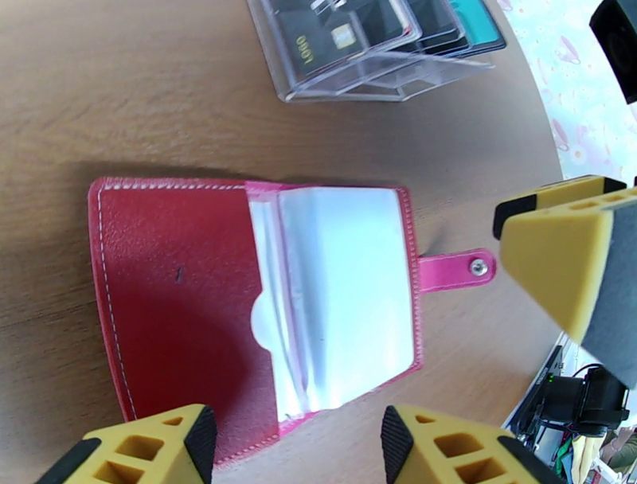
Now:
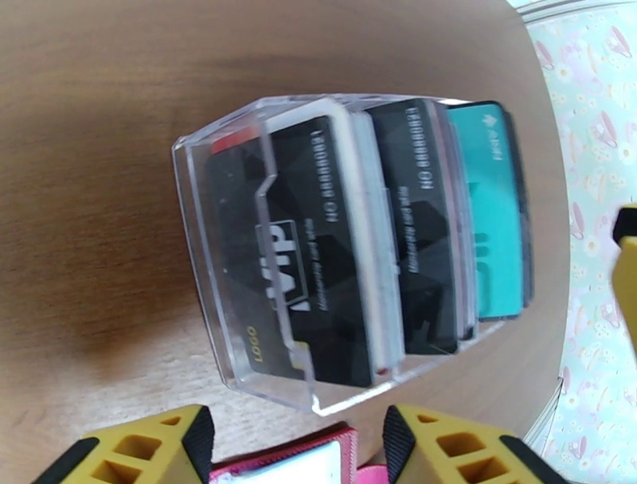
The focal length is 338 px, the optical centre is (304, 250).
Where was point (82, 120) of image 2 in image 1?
out of view
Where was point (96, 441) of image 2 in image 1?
on the gripper
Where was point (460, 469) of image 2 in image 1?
on the gripper
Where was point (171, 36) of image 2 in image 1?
out of view
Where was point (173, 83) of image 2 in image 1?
out of view
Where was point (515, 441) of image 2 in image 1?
on the gripper
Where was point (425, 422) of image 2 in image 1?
on the gripper
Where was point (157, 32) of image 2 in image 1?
out of view
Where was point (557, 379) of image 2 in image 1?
hidden
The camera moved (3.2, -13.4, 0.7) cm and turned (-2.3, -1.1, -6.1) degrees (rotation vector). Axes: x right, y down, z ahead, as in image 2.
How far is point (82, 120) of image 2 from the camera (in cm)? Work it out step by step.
Match in image 1: out of view, so can't triangulate
Depth ≈ 9.6 cm
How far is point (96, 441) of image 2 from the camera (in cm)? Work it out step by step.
Match in image 1: it moves with the camera, so can't triangulate
Depth ≈ 6.0 cm
